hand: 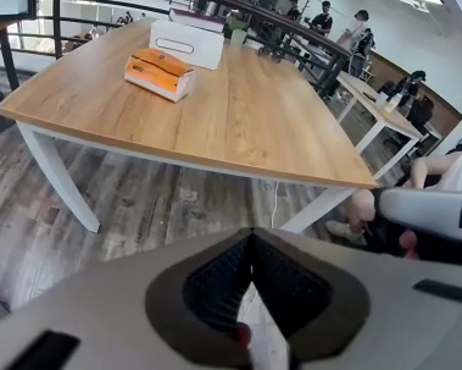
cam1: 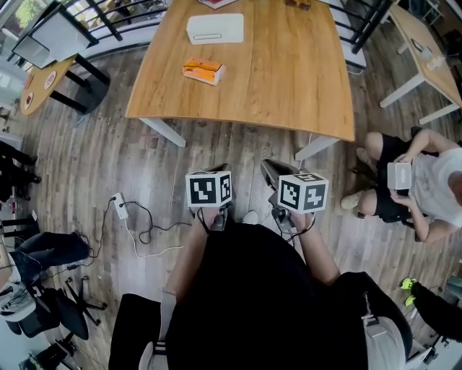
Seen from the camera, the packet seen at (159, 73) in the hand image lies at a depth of 37.5 centimeters.
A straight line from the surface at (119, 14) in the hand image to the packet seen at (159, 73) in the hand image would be 545.1 centimeters long.
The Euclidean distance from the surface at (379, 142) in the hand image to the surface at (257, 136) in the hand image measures 339.7 centimeters.
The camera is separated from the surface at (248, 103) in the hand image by 49.6 centimeters.
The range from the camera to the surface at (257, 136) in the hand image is 42.3 centimeters.
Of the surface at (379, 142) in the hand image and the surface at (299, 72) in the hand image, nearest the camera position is the surface at (299, 72) in the hand image.
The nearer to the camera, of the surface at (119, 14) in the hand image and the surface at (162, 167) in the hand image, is the surface at (162, 167) in the hand image.
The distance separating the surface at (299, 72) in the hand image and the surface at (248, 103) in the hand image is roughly 65.4 centimeters.
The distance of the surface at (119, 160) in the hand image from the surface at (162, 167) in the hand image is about 27.7 centimeters.
